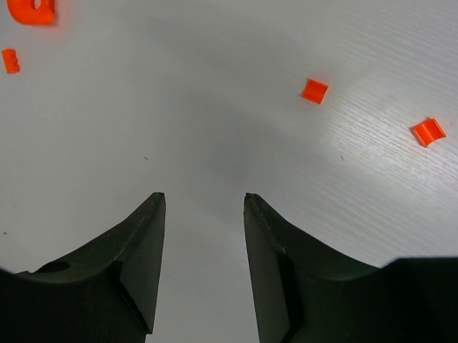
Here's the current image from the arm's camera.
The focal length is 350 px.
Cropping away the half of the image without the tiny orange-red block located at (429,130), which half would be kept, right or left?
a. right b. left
a
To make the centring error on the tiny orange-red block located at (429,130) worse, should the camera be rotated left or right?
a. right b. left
b
